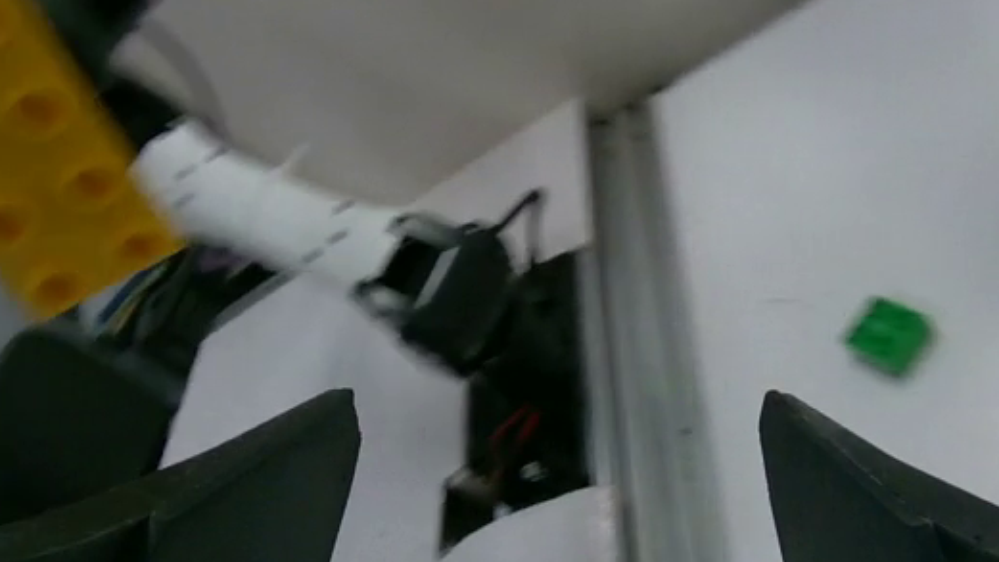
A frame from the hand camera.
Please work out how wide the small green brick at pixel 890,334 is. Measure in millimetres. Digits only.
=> 34
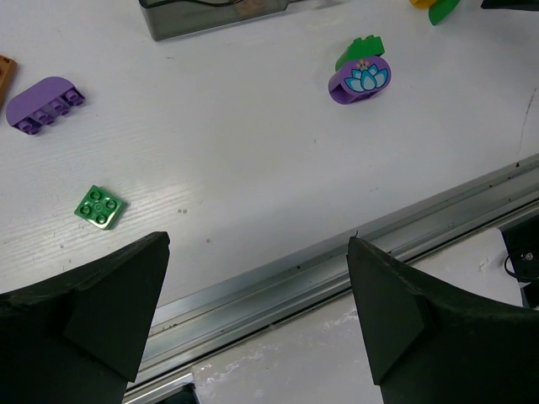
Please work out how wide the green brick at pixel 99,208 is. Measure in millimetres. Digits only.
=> 35
